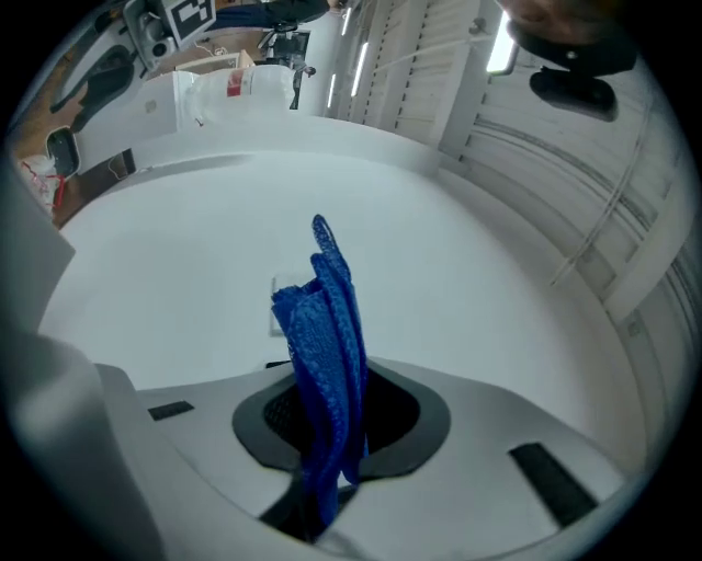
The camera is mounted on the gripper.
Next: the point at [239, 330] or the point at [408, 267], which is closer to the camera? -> point at [239, 330]
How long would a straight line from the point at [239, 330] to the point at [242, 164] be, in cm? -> 83.5
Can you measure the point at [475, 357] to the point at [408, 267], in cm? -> 18.7
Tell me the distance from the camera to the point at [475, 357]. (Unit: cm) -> 19.6
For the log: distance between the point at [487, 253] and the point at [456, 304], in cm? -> 36.3
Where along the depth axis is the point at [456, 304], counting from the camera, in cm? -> 26.4
